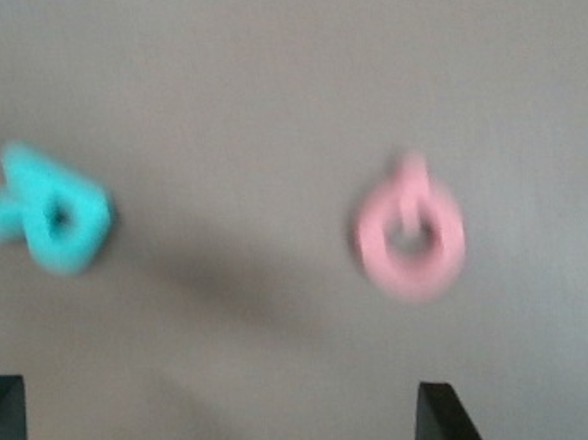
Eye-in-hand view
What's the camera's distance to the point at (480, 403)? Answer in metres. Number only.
0.225

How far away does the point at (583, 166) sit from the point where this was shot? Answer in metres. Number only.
0.215

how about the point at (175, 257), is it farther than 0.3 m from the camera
No

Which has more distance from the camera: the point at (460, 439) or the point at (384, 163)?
point at (384, 163)

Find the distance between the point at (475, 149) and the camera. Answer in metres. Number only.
0.211

